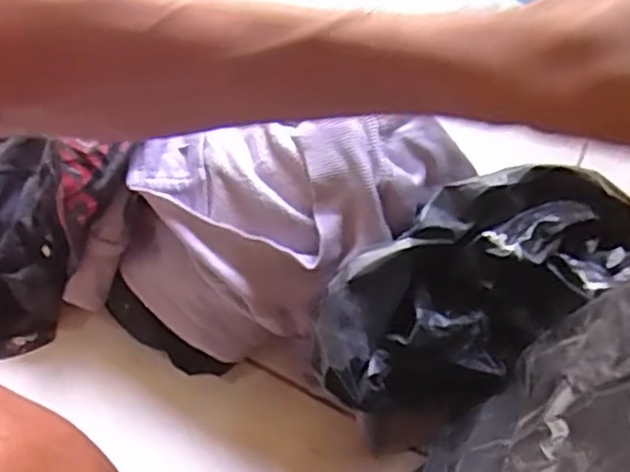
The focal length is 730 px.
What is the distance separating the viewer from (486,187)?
20.42 inches

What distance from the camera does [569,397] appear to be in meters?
0.390

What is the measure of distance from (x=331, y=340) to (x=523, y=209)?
0.175 m

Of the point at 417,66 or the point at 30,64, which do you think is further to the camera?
the point at 30,64

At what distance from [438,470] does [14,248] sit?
14.73 inches

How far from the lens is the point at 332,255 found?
0.512m

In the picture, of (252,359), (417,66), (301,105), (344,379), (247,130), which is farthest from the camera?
(252,359)

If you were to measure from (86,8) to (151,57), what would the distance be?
0.028 meters

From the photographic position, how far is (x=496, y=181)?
51.9 cm

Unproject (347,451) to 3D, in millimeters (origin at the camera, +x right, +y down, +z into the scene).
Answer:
(25, 172, 582)

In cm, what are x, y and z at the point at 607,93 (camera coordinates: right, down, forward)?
(8.2, -4.0, 20.7)

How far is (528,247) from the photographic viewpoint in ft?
1.723

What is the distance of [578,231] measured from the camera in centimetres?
54.5

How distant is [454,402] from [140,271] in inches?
10.65

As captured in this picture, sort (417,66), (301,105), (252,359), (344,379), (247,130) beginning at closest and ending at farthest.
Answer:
(417,66), (301,105), (344,379), (247,130), (252,359)

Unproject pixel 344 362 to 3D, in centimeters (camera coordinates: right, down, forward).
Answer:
(1.9, 8.2, 47.6)

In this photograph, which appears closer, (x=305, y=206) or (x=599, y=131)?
(x=599, y=131)

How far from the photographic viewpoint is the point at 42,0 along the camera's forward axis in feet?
0.831

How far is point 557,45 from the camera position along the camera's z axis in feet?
0.692

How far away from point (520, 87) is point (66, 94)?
0.528 feet

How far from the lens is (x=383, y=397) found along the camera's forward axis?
530 millimetres

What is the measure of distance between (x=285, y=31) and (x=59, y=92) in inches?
3.64

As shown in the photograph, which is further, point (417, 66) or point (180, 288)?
point (180, 288)
